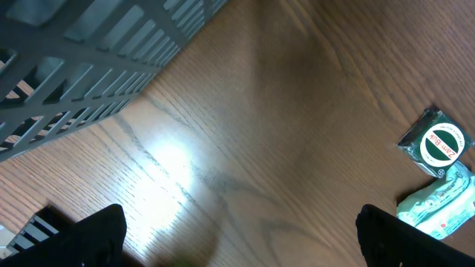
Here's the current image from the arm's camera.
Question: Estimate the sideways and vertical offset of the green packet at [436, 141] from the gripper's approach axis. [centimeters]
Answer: 24.5 cm right, 6.7 cm down

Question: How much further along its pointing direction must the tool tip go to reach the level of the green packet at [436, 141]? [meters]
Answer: ~0.193 m

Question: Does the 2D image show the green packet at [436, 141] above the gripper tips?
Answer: yes

